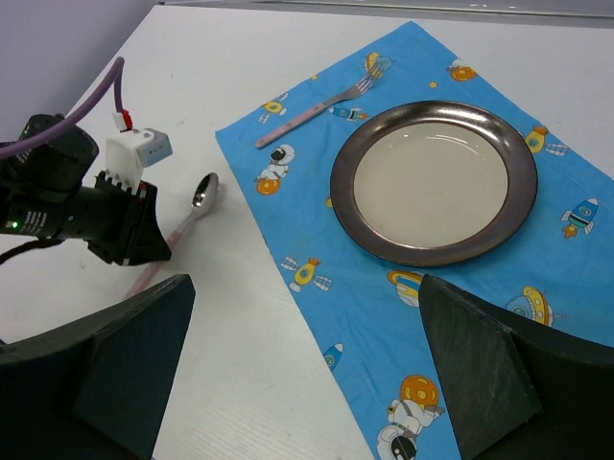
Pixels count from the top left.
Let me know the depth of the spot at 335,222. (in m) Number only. 0.463
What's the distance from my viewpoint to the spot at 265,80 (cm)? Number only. 62.0
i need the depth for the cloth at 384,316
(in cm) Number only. 39.6
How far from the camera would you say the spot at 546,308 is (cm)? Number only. 35.7
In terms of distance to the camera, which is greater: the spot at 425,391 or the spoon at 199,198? spoon at 199,198
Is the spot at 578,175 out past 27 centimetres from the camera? Yes.
